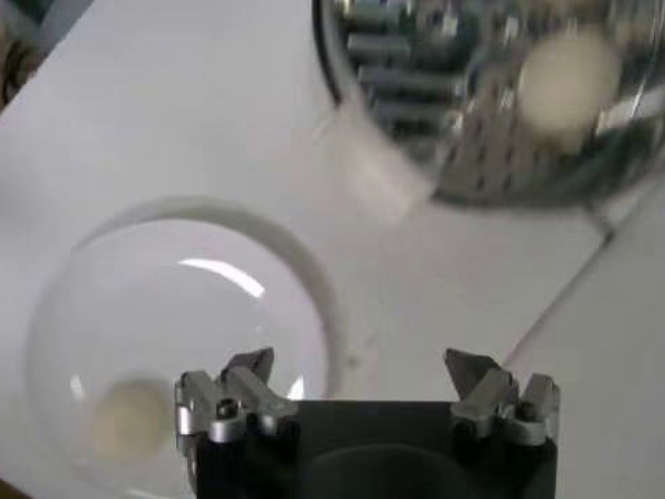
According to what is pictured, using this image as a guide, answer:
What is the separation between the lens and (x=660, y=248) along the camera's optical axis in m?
0.560

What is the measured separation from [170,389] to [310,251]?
0.215 meters

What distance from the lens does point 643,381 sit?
578mm

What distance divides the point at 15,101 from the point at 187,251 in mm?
220

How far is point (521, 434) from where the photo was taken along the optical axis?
0.144 m

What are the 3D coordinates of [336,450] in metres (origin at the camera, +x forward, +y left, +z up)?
(0.140, -0.001, -0.062)

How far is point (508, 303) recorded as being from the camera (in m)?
0.548

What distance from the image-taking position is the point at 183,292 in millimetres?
487

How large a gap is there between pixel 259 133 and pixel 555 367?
17.76 inches

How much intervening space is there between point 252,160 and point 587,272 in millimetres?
423

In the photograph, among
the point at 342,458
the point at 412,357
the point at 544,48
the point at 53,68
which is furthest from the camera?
the point at 412,357

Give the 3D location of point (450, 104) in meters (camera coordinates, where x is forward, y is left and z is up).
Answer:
(0.368, -0.096, 0.117)

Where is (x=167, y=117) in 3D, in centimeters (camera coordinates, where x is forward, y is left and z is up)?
(47.1, 16.9, 13.5)

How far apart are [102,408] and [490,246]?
18.58 inches

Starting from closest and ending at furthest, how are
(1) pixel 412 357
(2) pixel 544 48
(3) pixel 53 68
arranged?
(2) pixel 544 48 < (3) pixel 53 68 < (1) pixel 412 357

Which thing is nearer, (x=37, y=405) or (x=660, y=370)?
(x=37, y=405)

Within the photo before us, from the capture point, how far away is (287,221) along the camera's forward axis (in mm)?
499

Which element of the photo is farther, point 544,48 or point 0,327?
point 0,327

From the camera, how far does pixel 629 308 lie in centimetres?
56.1

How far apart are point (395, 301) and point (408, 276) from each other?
0.105ft

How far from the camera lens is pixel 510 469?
0.437 feet

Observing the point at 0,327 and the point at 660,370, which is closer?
the point at 0,327

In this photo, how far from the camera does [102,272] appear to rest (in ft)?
1.547
